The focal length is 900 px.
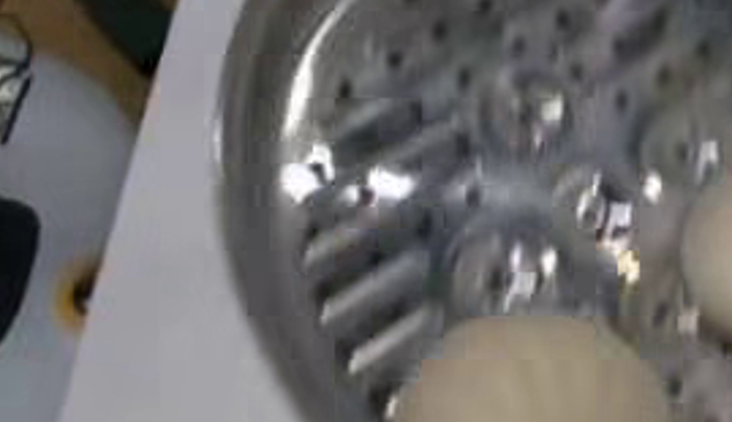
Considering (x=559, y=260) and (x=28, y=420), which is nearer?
(x=559, y=260)

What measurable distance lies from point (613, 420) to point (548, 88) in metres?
0.21

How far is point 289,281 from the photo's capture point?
0.37m

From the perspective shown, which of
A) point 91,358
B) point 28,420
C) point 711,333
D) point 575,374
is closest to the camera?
point 575,374

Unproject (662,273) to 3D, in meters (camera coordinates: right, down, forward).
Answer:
(0.128, 0.027, 0.371)

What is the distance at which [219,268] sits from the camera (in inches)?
20.92

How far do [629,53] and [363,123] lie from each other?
125mm

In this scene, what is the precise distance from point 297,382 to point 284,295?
0.07m

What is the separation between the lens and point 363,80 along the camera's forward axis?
0.40 metres

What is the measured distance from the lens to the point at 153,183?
547 millimetres

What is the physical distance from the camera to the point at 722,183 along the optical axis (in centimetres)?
36.9

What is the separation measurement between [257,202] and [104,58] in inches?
42.91

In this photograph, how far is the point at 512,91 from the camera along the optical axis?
15.64 inches

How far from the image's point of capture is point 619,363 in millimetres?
225

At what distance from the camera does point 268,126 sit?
1.212 feet

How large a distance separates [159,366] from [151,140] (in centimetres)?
13.3

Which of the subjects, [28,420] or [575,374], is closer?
[575,374]

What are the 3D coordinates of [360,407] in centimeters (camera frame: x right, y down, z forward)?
(-0.1, 7.8, 35.7)

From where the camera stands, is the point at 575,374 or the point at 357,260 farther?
the point at 357,260

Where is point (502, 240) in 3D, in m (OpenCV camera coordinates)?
(0.058, 0.013, 0.377)

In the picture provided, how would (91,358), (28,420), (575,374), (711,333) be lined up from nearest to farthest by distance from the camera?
(575,374) → (711,333) → (91,358) → (28,420)

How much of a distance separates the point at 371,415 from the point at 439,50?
0.16 metres

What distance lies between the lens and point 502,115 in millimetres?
394
